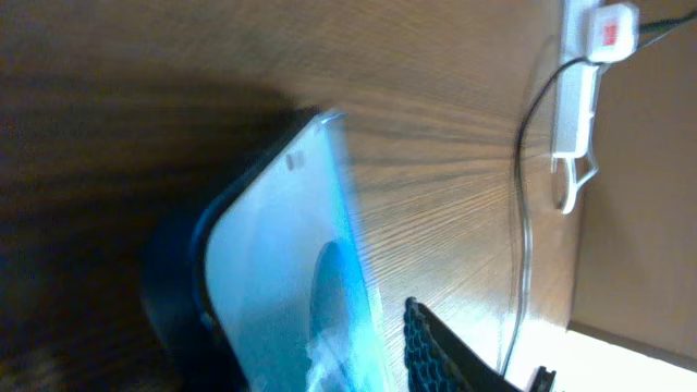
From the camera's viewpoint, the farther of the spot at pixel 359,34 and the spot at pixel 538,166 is the spot at pixel 538,166.
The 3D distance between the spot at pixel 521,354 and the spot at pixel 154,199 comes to 16.6 inches.
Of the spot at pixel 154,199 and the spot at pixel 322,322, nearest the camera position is the spot at pixel 154,199.
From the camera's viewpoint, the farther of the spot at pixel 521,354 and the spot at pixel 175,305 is the spot at pixel 521,354.
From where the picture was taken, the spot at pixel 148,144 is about 3.0 inches away.
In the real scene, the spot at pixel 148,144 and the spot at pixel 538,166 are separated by 14.2 inches, point to point.
